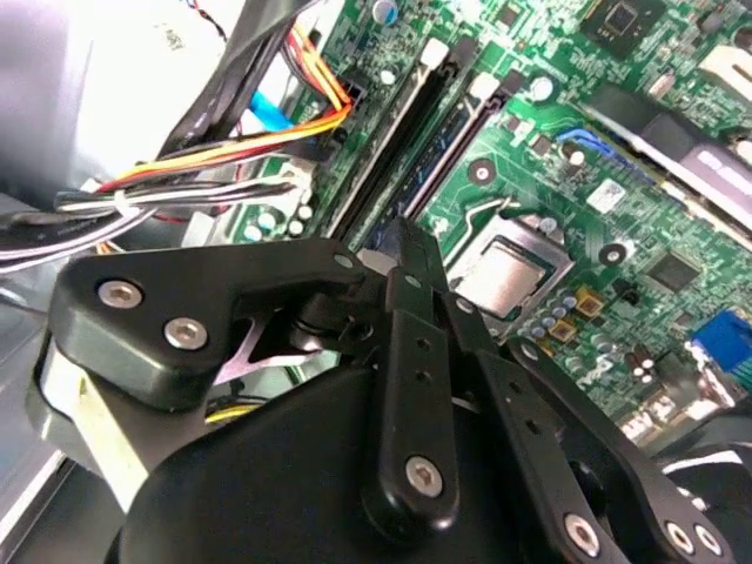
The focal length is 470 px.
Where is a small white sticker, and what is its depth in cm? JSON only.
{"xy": [609, 193], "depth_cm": 19.8}
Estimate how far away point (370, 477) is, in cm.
6.5
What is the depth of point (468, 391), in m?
0.102
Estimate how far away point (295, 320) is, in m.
0.112
